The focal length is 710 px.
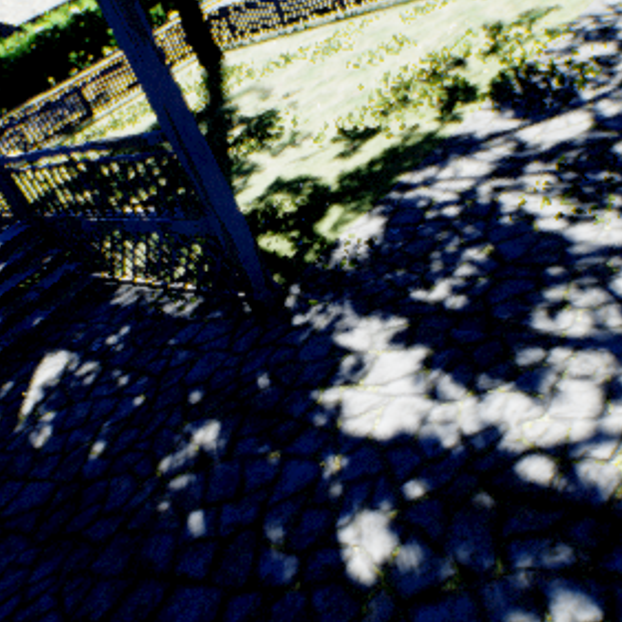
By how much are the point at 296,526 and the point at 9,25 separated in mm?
55014

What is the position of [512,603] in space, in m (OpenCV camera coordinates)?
(1.07, 1.56, 3.80)

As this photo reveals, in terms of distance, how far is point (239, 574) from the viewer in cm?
468

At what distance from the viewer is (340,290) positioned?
7.32 metres

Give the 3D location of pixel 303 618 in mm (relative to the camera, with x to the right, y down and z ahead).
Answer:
(-51, 1839, 4208)

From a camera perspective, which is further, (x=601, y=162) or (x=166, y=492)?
(x=601, y=162)

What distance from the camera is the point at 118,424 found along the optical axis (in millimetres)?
6833

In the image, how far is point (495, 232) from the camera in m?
7.06

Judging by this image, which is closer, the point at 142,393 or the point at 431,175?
the point at 142,393

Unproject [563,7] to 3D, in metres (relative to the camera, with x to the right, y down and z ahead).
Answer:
(4.39, -5.29, 12.51)

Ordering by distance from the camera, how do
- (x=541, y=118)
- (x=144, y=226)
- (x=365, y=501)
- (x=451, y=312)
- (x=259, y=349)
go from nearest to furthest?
(x=365, y=501)
(x=451, y=312)
(x=259, y=349)
(x=144, y=226)
(x=541, y=118)

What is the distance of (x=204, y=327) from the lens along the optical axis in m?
7.82

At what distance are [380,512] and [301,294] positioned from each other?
3331mm

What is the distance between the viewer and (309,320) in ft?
23.1

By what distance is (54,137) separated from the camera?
73.9 ft

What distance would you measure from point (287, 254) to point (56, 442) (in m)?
3.40

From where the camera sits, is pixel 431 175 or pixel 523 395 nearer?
pixel 523 395

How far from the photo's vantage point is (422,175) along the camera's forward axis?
8.92 meters

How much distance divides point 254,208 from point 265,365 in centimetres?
399

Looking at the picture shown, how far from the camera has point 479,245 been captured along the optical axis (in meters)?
6.97

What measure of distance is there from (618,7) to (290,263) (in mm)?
7266

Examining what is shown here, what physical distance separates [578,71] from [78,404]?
774 cm

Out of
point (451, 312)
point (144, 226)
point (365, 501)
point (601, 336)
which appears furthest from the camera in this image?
point (144, 226)
